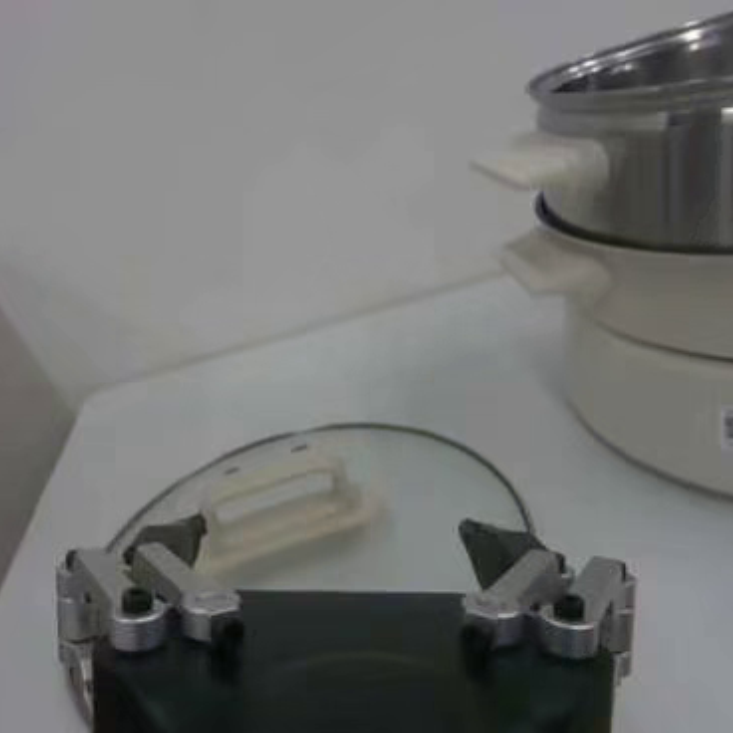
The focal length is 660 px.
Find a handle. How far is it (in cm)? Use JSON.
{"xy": [552, 271], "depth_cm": 36.3}
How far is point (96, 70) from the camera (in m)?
0.591
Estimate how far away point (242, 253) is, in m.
0.672
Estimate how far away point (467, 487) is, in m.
0.421
